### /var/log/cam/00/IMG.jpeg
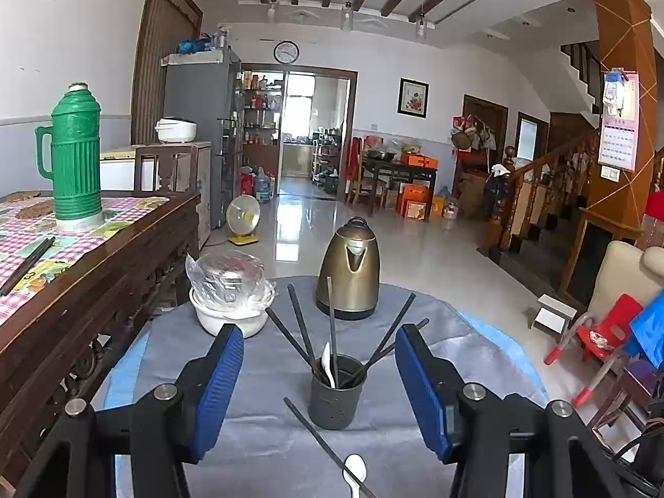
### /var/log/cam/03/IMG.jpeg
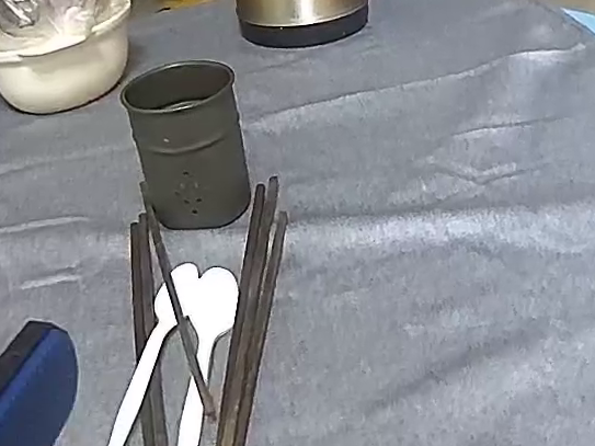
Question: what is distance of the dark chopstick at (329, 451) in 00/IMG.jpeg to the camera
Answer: approx. 387 mm

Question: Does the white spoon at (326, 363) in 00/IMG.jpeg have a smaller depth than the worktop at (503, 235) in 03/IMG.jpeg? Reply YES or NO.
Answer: NO

